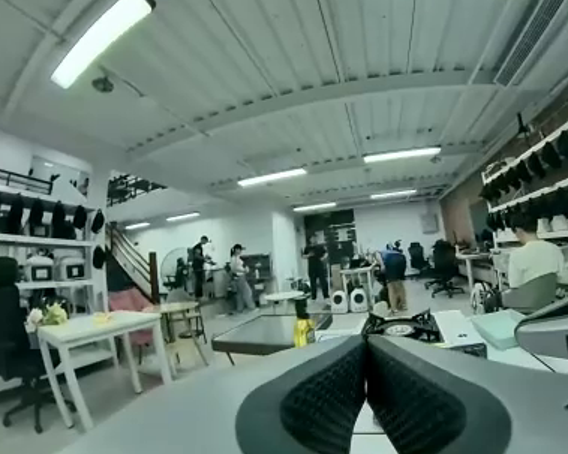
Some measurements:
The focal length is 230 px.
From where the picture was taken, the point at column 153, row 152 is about 3.21 m away.
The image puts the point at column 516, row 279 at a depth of 1.02 m.
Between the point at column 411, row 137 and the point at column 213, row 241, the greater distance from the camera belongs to the point at column 213, row 241.
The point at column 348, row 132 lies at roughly 3.23 m from the camera.
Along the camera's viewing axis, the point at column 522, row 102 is 1.75 m out.
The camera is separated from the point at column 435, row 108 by 2.39 m.
